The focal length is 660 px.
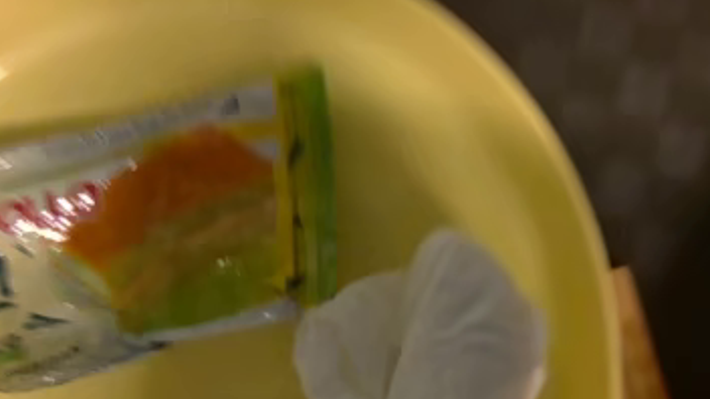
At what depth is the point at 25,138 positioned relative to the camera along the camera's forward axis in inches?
6.25

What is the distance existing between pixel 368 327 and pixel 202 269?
39mm

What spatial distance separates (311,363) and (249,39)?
3.00 inches

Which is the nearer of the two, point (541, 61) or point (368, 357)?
point (368, 357)

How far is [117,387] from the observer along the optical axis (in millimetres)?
151

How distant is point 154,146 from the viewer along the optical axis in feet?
0.495

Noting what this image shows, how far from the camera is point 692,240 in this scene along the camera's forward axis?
147 millimetres

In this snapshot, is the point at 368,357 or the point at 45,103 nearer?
the point at 368,357

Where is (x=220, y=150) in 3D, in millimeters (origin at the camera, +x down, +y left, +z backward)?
(-11, 29, -149)

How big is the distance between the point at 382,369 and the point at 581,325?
0.137 ft

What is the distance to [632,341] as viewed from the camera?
139 millimetres

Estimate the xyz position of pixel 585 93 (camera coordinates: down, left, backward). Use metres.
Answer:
(-0.026, -0.056, -0.156)

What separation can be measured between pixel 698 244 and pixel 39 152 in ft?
0.495

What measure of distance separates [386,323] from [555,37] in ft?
0.270

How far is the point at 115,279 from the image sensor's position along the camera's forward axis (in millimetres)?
148

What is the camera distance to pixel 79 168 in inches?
5.91

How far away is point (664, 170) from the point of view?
15.0 cm

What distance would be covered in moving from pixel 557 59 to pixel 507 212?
0.043m

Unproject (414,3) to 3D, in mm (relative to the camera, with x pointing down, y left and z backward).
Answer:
(-42, -13, -142)

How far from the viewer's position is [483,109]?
141mm
